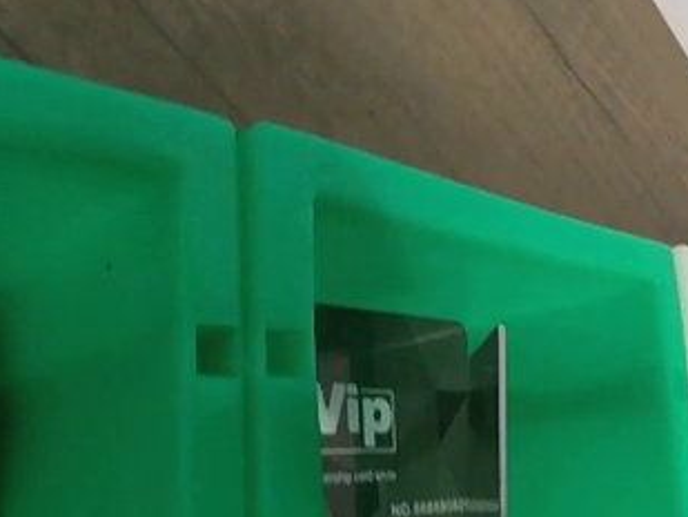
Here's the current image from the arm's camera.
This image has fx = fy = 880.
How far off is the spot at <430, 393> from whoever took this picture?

I'd say 223 mm.

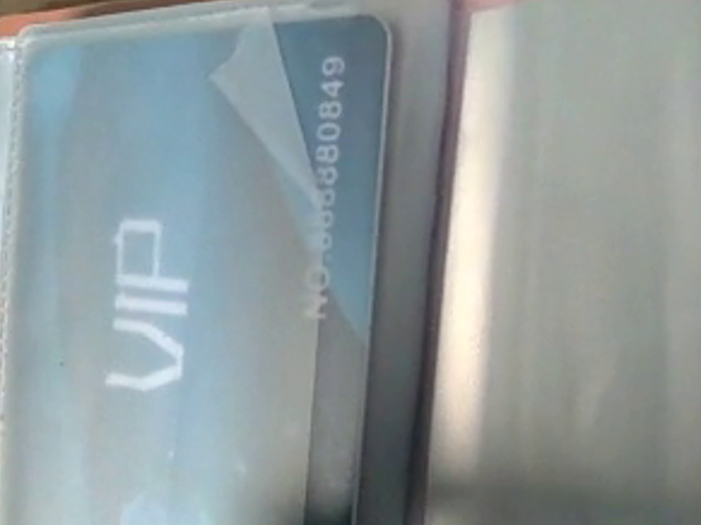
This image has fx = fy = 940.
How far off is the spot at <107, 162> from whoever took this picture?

I'd say 115 mm.

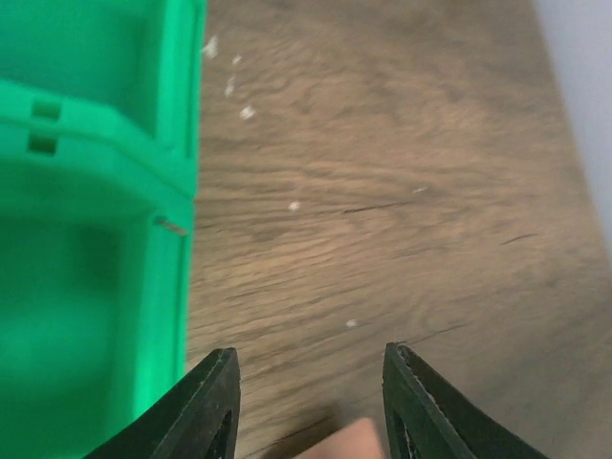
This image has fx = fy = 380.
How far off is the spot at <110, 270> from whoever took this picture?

I'd say 177 mm.

